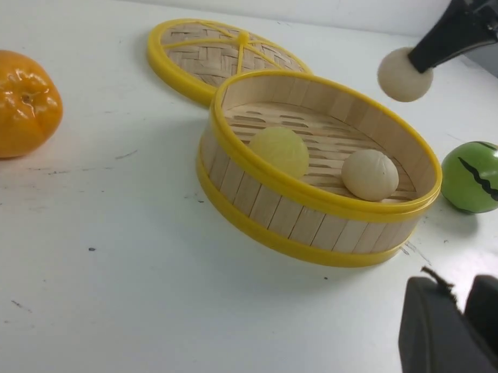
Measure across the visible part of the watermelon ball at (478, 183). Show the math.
True size ≈ 7.4 cm
Opposite edges: (478, 213), (479, 141)
Size in pixels = √((479 − 478)² + (213 − 141)²) = 72 px
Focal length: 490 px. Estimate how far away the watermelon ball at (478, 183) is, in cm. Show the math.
Distance from the camera = focal length × true size / size in pixels = 490 × 7.4 / 72 = 50.4 cm
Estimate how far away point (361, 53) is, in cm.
87.6
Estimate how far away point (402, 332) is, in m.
0.116
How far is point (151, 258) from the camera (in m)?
0.347
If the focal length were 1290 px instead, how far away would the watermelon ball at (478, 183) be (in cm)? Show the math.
Distance from the camera = focal length × true size / size in pixels = 1290 × 7.4 / 72 = 132.6 cm
